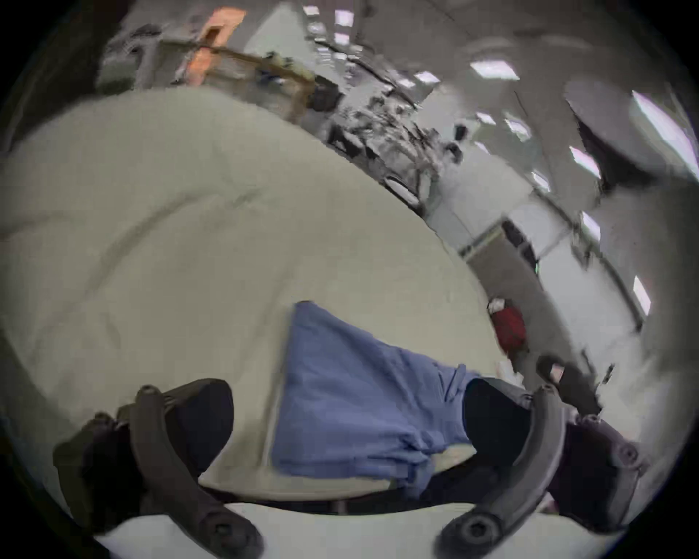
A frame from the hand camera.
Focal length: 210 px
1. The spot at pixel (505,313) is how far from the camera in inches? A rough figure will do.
34
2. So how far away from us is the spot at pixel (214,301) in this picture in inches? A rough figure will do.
6
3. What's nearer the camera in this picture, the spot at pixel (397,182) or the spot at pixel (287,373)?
spot at pixel (287,373)
